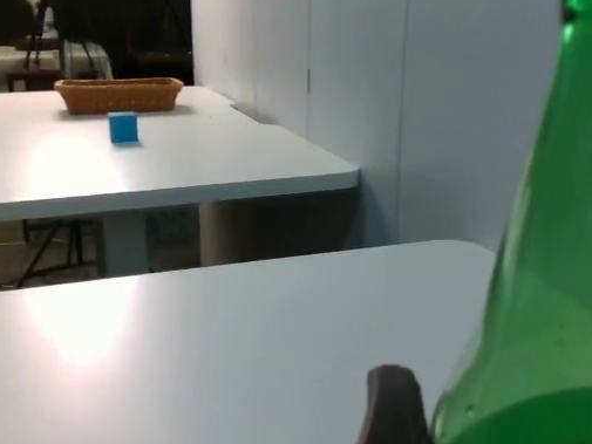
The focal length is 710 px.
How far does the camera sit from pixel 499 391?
4.18 inches

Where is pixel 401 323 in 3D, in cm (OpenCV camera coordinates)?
(8.4, 8.2, 56.9)

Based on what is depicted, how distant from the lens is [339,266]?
69.5 cm

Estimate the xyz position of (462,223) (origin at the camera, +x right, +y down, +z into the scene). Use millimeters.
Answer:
(183, 1, 784)

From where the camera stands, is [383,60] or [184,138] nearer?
[383,60]

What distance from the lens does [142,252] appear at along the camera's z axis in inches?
41.45

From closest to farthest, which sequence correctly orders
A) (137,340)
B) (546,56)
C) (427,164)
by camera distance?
(137,340) < (546,56) < (427,164)

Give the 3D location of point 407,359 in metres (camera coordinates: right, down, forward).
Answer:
(0.080, 0.098, 0.510)

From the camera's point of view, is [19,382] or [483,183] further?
[483,183]

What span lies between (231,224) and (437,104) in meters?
1.16

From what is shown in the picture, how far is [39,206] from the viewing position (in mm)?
939

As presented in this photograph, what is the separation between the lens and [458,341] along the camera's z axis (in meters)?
0.54

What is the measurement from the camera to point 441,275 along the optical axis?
26.42 inches

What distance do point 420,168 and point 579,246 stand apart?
78.6 centimetres

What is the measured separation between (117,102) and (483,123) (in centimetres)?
120.1

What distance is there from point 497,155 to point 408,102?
8.34 inches

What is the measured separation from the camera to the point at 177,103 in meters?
1.89

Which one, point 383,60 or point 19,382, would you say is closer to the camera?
point 19,382

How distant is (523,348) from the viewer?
10.6 cm

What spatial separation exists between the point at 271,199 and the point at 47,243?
1.64m

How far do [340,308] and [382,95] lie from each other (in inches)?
17.84

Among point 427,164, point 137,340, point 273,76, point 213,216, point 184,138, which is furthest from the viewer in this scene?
point 213,216

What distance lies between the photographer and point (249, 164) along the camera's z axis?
1.14 metres
